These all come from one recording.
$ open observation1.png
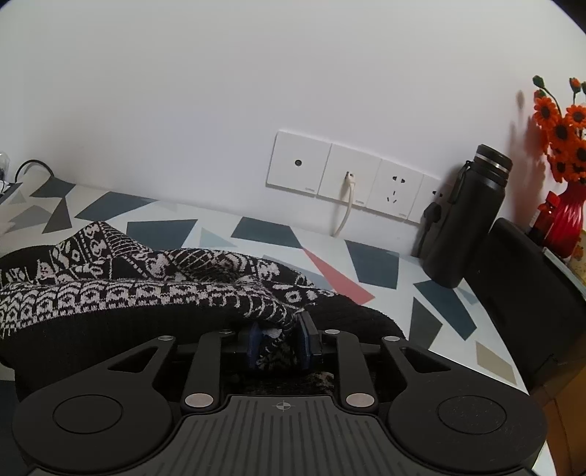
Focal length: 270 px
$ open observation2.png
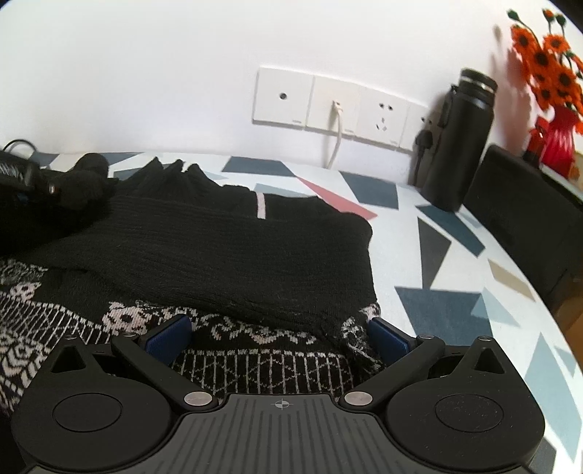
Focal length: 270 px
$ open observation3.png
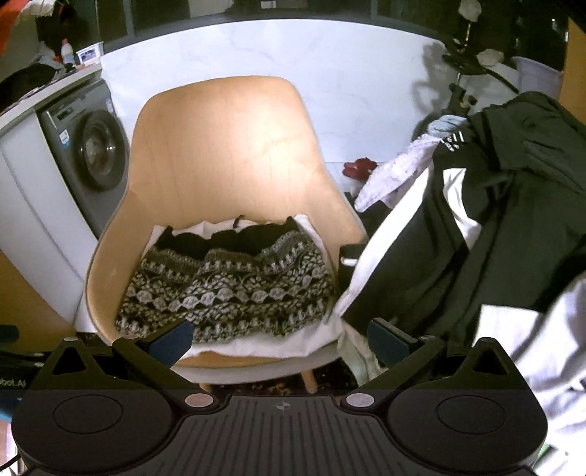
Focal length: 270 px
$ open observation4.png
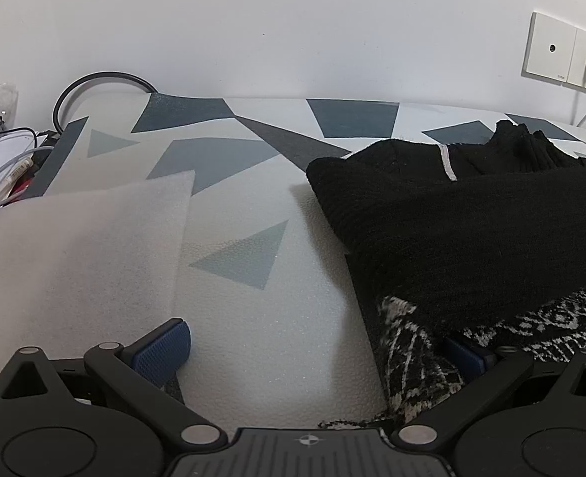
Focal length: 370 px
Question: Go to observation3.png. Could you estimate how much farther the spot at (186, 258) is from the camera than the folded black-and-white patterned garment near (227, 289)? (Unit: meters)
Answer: 0.079

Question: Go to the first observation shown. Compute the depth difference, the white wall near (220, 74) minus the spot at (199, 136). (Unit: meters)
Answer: -0.054

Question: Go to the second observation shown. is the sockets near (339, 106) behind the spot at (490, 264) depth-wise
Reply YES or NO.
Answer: YES

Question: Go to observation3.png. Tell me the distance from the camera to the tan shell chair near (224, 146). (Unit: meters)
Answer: 0.602

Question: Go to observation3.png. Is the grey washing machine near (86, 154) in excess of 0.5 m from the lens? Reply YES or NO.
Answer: YES

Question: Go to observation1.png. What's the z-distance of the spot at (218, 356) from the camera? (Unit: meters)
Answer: 0.077

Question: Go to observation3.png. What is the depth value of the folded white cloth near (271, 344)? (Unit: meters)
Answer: 0.469

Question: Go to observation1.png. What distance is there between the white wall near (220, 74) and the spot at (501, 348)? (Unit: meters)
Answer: 0.615

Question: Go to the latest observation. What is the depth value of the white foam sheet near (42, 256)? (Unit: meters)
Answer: 0.198

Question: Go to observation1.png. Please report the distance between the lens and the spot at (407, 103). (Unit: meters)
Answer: 0.360

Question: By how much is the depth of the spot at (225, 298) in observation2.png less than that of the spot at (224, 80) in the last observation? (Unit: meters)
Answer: 0.240

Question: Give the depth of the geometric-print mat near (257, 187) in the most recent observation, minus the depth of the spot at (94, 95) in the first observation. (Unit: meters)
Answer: -0.105

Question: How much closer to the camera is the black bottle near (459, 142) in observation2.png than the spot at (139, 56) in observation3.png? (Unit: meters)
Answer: 0.815

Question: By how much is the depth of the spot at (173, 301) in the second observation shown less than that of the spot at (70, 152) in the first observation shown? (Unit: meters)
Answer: 0.263

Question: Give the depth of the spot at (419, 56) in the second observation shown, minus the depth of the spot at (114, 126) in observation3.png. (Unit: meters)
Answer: -0.985

